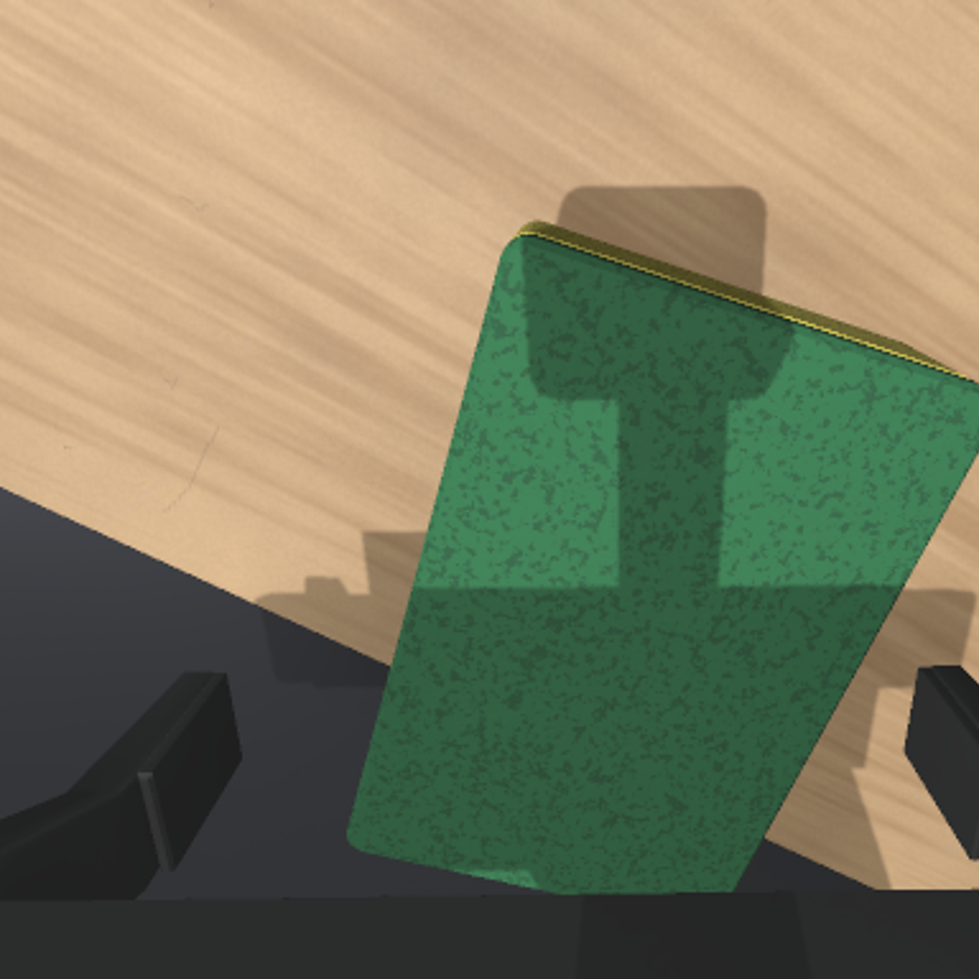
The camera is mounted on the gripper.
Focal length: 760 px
Please say if the sponge is on the left or right of the tool.
right
Please say if point (954, 6) is on the left or right of the tool.
right
Please say if point (687, 49) is on the left or right of the tool.
right
Give the along-axis distance from the fingertip plane to the sponge.
about 9mm
